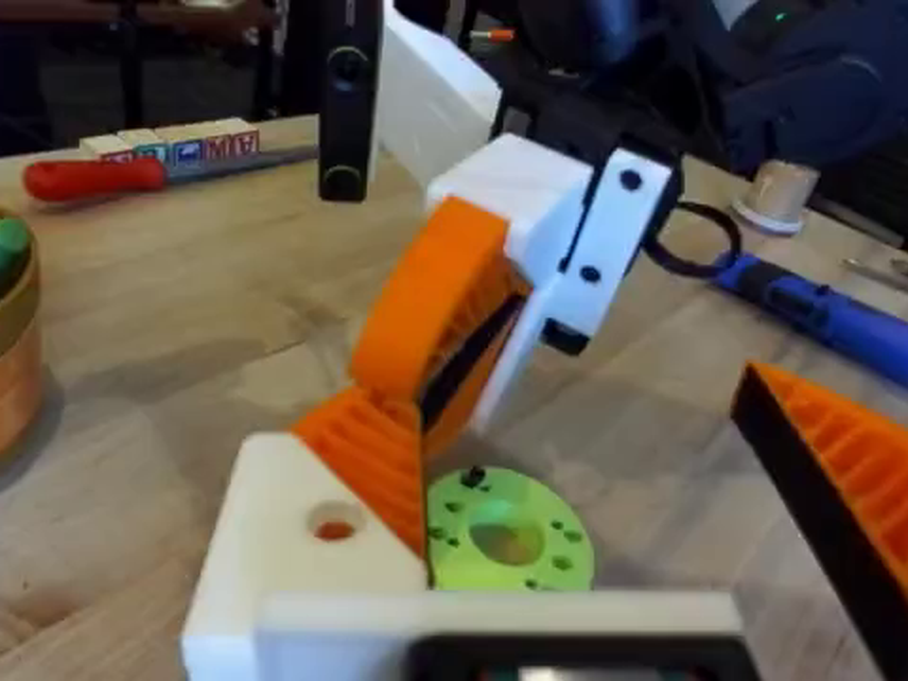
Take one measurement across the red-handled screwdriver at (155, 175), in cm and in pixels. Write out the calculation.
Actual span ~ 20.2 cm
Endpoints: (23, 183), (259, 169)
Span in pixels = sqrt((259 - 23)**2 + (183 - 169)**2) = 236 px
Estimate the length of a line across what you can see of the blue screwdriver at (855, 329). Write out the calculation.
Actual span ~ 4.3 cm
Endpoints: (843, 354), (867, 306)
Span in pixels = sqrt((867 - 843)**2 + (354 - 306)**2) = 54 px
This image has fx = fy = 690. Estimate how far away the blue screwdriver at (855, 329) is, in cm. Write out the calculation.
Distance from the camera = focal length * actual span / span in pixels = 690 * 4.3 / 54 = 54.9 cm
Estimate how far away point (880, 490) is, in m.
0.123
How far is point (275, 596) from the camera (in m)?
0.094
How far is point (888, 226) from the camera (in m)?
1.599
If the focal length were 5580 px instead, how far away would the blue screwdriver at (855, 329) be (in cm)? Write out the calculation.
Distance from the camera = focal length * actual span / span in pixels = 5580 * 4.3 / 54 = 444.3 cm
